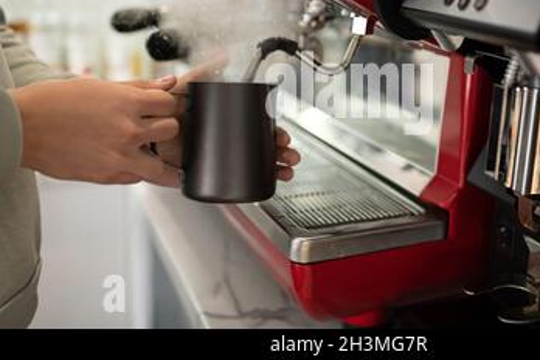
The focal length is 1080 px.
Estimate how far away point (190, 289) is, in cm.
141.1
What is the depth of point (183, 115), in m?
1.091
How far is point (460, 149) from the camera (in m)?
1.176
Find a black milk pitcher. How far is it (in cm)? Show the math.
Location: (230, 141)
Edges: (227, 202), (231, 83)
Size in pixels = sqrt((231 - 227)^2 + (202 - 83)^2) = 119 px
Real size: about 11.8 cm
Distance = focal length * real size / size in pixels = 1080 * 11.8 / 119 = 107.1 cm
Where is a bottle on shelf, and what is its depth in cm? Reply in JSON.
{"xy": [45, 17], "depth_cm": 239.1}
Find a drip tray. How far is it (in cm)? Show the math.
Location: (339, 210)
Edges: (239, 205), (446, 227)
Size in pixels = sqrt((446 - 239)^2 + (227 - 205)^2) = 208 px
Real size: about 23.1 cm
Distance = focal length * real size / size in pixels = 1080 * 23.1 / 208 = 119.9 cm
